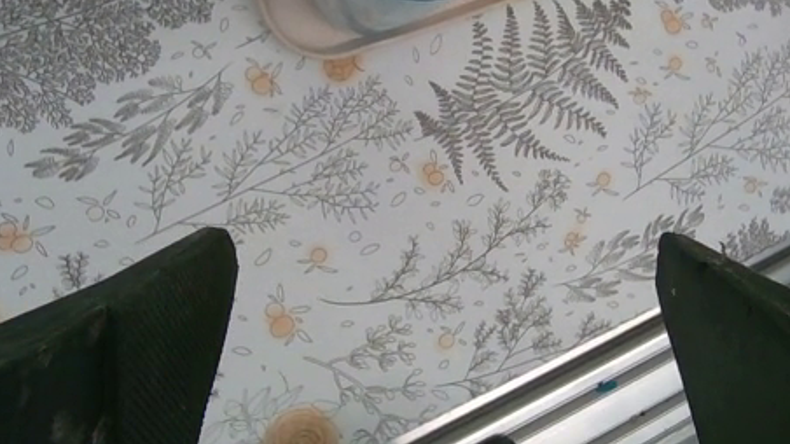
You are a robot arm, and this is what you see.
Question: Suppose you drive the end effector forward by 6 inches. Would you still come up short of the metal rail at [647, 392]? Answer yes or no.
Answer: no

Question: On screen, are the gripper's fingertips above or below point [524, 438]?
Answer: above

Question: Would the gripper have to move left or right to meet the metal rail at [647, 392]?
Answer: right

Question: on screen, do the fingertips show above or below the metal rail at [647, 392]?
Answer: above

